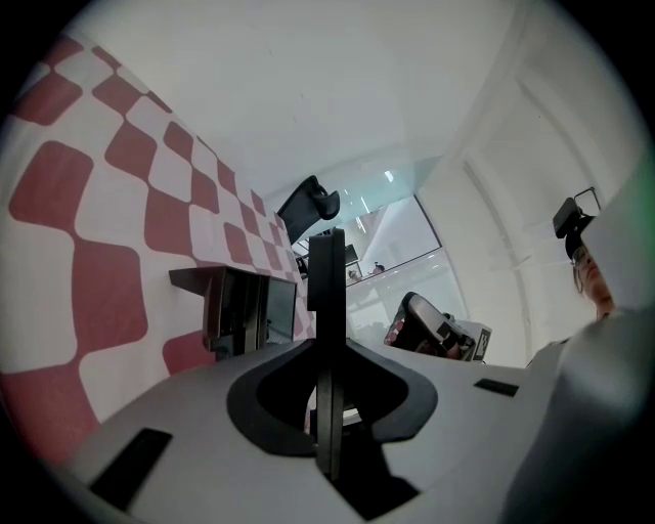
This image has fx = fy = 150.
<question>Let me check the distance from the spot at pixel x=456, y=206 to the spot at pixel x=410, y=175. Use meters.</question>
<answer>about 0.91 m</answer>
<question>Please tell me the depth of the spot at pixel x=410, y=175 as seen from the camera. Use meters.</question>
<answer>about 1.48 m</answer>
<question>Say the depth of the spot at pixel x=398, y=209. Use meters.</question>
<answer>about 2.35 m</answer>
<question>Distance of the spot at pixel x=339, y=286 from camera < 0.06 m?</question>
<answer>no</answer>
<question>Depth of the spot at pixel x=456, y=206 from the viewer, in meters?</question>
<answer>about 1.71 m</answer>
